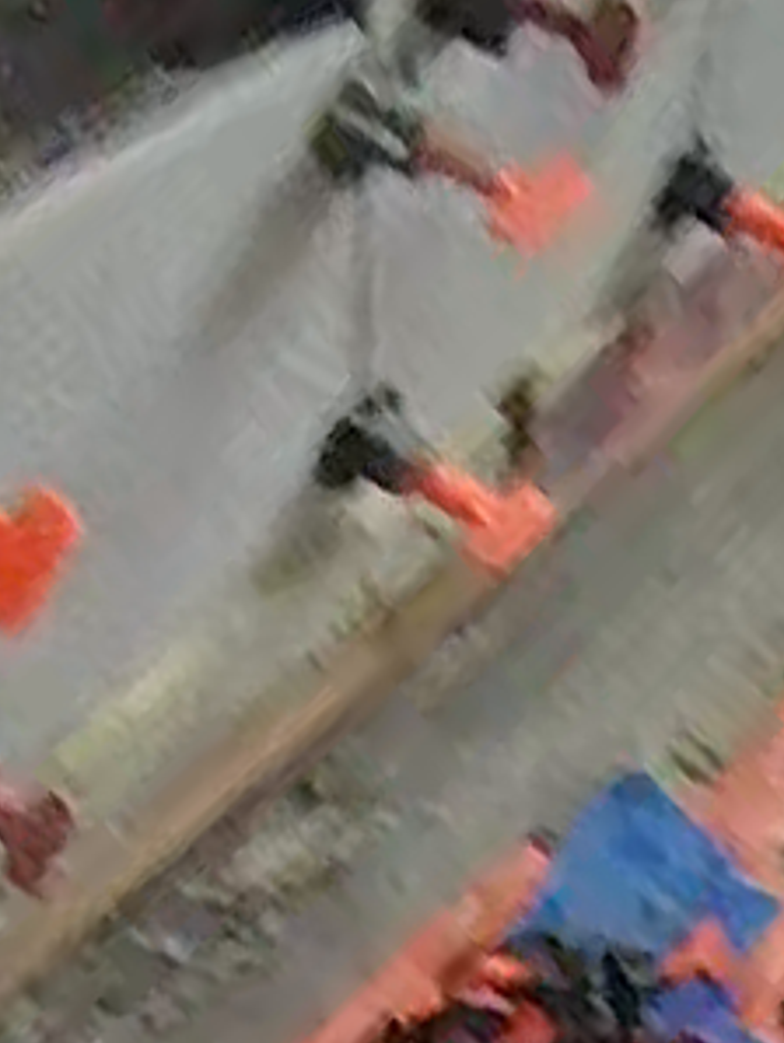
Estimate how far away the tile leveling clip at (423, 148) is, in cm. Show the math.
Edges: (322, 105), (564, 225)
Real size ~ 6.1 cm
Apparent size = sqrt((564 - 322)**2 + (225 - 105)**2) = 270 px
Focal length ~ 2030 px
Depth = focal length * real size / apparent size = 2030 * 6.1 / 270 = 45.9 cm
